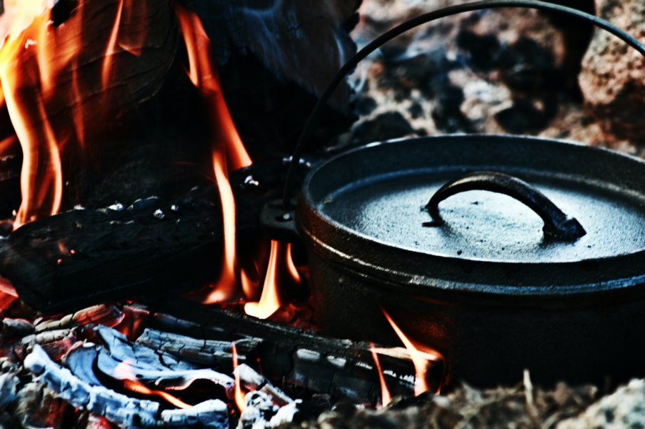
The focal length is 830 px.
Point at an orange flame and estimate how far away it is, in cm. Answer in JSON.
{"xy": [228, 216], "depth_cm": 66.0}
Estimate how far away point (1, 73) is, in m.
0.650
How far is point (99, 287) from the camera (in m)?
0.601
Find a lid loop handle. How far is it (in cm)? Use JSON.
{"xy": [515, 191], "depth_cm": 50.8}
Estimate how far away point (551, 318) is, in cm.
47.5
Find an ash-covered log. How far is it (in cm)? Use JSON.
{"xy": [298, 353], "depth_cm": 54.9}
